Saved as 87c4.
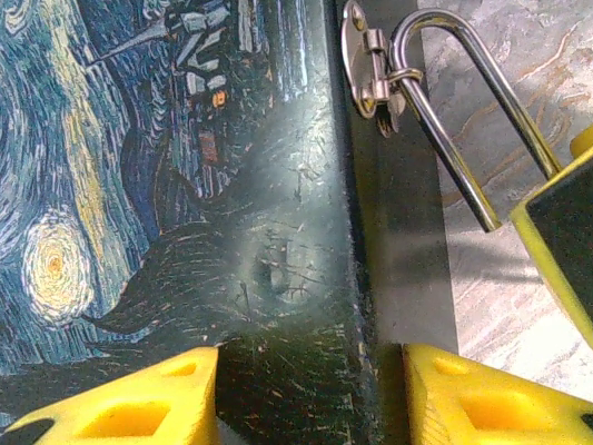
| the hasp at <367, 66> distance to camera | 0.09m |
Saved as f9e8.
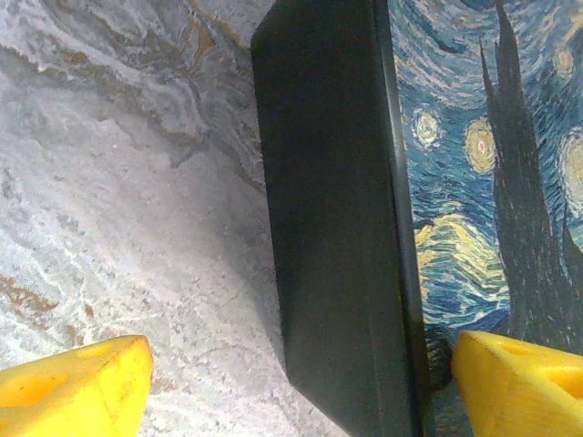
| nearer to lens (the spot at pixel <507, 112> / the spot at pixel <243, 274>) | the spot at pixel <507, 112> |
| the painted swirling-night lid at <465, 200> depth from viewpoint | 0.10m |
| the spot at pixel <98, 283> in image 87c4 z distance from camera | 0.11m |
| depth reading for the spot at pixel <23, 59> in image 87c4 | 0.12m |
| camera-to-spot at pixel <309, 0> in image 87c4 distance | 0.08m |
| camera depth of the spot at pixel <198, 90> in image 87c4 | 0.09m |
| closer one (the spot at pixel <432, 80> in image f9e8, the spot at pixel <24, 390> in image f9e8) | the spot at pixel <24, 390> in image f9e8 |
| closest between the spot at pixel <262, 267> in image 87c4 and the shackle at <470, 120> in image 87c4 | the spot at pixel <262, 267> in image 87c4 |
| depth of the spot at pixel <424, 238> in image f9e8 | 0.09m |
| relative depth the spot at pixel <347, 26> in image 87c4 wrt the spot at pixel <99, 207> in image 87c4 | -0.03m |
